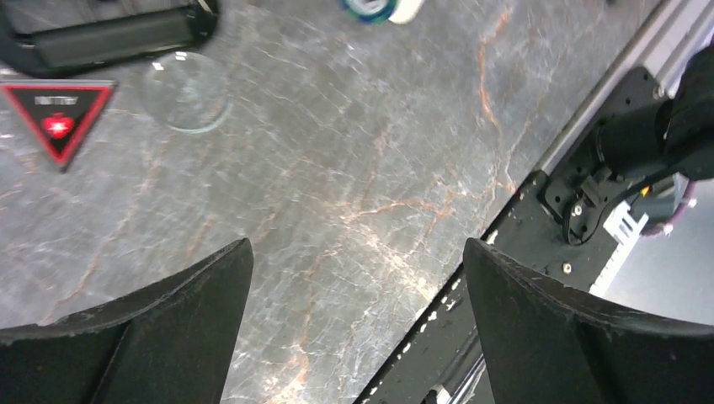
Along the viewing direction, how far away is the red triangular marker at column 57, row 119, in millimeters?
Estimated at 234 millimeters.

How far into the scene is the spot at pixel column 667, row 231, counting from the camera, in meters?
0.372 meters from the camera.

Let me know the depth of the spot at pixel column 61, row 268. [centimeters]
I'd estimate 23.4 centimeters.

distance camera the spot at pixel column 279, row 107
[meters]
Its depth is about 0.281 meters.

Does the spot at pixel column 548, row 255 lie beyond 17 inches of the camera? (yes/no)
no

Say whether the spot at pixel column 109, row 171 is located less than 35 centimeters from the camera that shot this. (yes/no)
yes

